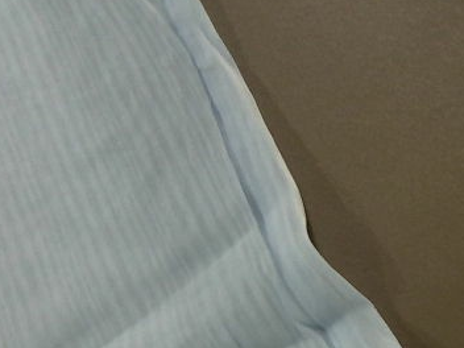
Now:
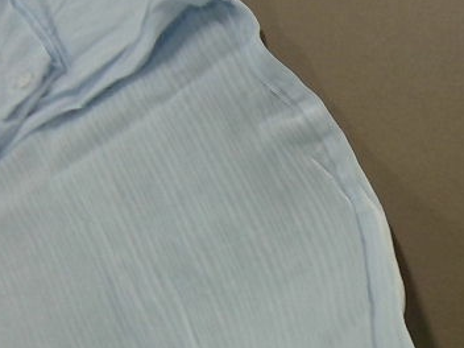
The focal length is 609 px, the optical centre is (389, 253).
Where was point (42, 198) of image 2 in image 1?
out of view
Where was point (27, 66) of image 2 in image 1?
out of view
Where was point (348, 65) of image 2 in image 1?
out of view
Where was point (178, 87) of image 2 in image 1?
out of view
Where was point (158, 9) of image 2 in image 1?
out of view
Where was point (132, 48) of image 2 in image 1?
out of view
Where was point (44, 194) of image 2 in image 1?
out of view
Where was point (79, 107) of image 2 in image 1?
out of view
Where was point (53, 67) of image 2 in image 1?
out of view
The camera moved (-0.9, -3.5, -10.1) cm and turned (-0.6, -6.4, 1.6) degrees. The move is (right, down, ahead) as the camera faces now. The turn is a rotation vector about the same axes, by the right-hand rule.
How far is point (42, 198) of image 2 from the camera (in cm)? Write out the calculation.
Match in image 1: out of view, so can't triangulate
Depth ~ 39.7 cm
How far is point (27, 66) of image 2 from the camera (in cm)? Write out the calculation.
Match in image 1: out of view, so can't triangulate
Depth ~ 42.3 cm
